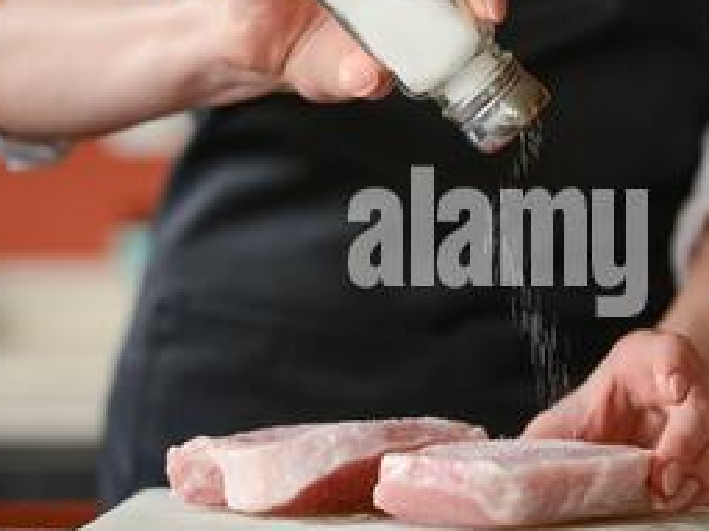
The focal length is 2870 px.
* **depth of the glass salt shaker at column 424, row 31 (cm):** 112
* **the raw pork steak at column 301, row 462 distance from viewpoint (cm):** 115
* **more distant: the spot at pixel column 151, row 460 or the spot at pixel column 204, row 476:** spot at pixel column 151, row 460
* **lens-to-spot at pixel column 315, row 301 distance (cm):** 146
